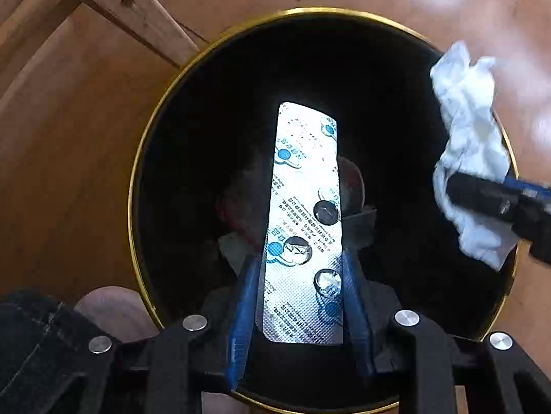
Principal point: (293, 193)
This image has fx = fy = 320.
In the camera's frame, with x right, y down, z forward, what is the (x, y, z) position of the blister pack in cm?
[0.4, 1.4, 12.8]

